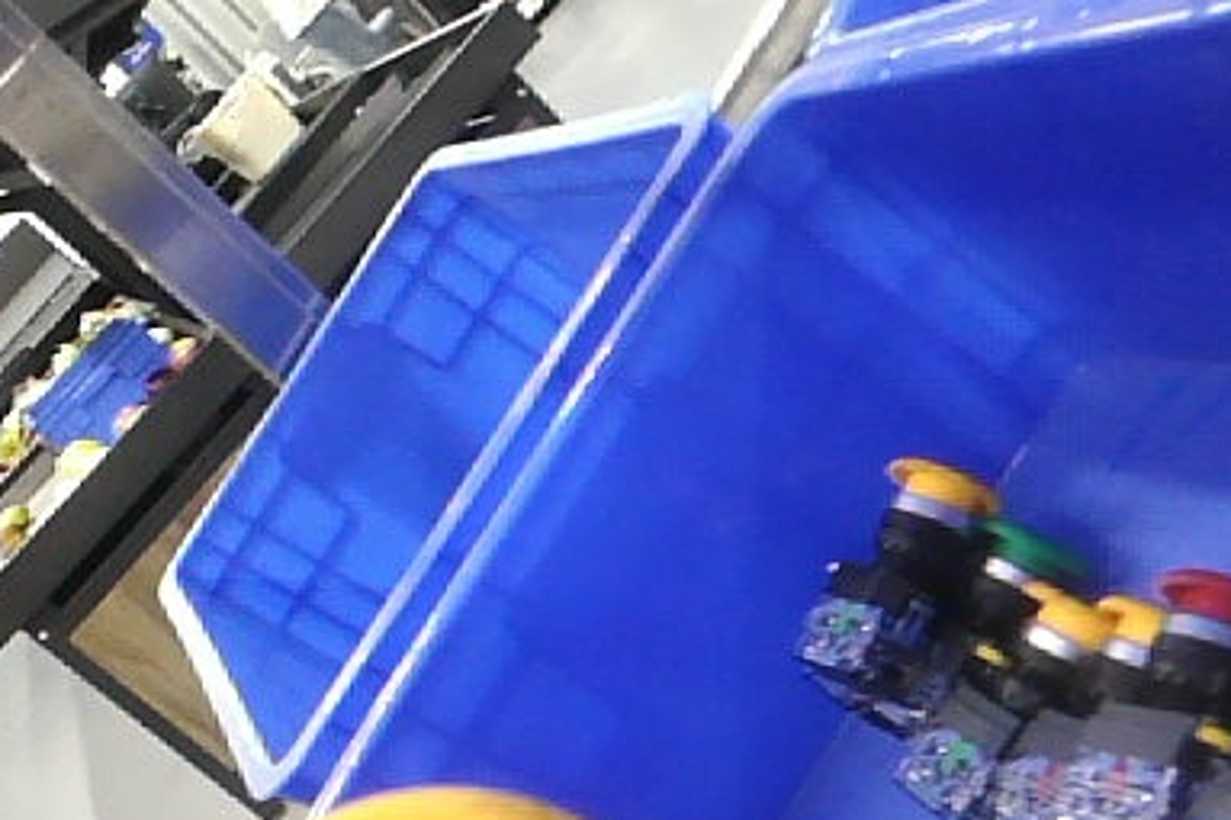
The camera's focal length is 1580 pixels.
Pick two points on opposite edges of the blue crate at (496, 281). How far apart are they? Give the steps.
Actual size ≈ 31.7 cm
Opposite edges: (219, 716), (594, 124)
Apparent size = √((594 - 219)² + (716 - 124)²) = 701 px
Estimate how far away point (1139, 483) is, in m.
0.523
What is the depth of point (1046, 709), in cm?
47.5
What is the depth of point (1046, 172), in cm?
47.5
